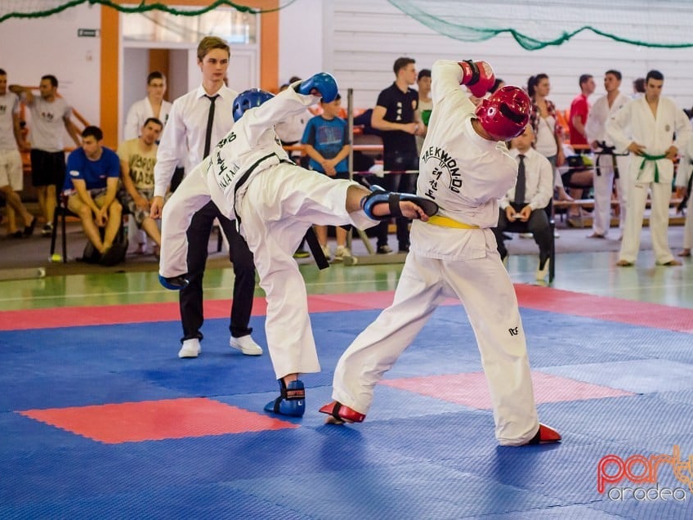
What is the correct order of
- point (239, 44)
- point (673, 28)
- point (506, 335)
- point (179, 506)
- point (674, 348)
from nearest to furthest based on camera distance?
point (179, 506)
point (506, 335)
point (674, 348)
point (673, 28)
point (239, 44)

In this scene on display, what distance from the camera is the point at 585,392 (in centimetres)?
574

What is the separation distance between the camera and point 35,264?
36.4 ft

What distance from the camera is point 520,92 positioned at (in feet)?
14.9

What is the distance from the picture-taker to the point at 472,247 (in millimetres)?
4745

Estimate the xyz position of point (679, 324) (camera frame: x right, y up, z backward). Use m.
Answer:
(2.38, -0.46, -7.98)

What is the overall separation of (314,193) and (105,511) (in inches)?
67.8

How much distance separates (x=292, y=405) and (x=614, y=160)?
10110mm

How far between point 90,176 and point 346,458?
746 cm

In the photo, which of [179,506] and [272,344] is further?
[272,344]

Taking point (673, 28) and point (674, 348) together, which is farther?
point (673, 28)

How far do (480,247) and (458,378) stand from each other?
4.84 feet

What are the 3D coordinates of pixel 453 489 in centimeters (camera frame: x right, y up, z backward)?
(39, -84, -407)

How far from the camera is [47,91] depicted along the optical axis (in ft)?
44.7

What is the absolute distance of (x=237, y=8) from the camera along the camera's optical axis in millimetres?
9737

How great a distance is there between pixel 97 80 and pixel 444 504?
44.1 ft

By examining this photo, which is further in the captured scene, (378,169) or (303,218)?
(378,169)

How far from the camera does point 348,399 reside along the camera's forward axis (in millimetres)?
4988

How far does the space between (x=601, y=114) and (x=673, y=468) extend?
10.6m

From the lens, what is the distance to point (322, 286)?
391 inches

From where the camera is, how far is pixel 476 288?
4.79m

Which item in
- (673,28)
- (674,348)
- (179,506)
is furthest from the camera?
(673,28)

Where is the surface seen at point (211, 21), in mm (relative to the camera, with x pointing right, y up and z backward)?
(-2062, 3631, -16974)
